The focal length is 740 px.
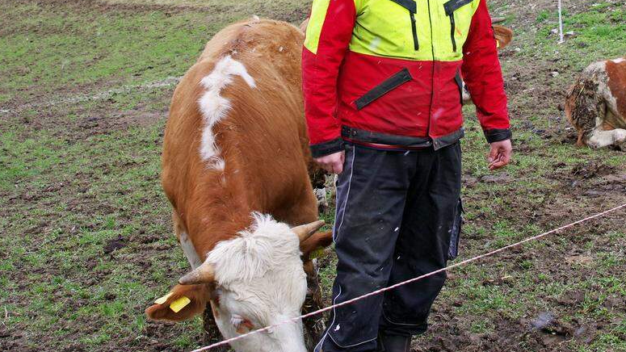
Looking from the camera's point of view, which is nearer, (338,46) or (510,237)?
(338,46)

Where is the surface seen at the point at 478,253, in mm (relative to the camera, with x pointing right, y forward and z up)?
(1309, 5844, -615)

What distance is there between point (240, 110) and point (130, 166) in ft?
19.9

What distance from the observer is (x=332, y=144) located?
3.51 m

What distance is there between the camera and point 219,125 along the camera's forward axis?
4.34 meters

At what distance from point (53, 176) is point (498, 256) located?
684 centimetres

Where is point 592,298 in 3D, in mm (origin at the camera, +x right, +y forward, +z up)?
(1822, 4801, -797)

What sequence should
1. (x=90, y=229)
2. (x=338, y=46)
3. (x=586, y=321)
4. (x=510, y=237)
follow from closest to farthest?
1. (x=338, y=46)
2. (x=586, y=321)
3. (x=510, y=237)
4. (x=90, y=229)

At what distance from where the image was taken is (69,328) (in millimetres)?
5569

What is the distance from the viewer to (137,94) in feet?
50.6

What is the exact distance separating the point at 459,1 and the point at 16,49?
22860 mm

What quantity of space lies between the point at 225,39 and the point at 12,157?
289 inches

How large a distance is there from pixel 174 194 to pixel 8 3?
103 feet

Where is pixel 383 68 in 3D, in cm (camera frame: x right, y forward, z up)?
(33, 350, 51)

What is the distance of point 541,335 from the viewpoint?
14.7 ft

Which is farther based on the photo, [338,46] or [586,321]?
[586,321]

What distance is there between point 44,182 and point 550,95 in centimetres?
712

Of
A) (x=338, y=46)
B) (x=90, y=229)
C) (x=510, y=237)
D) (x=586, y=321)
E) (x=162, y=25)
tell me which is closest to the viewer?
(x=338, y=46)

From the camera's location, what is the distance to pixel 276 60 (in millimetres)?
5656

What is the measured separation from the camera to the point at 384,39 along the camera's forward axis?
3.47 metres

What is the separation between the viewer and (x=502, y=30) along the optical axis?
10.3m

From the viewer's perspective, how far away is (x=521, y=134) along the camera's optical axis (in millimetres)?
9094
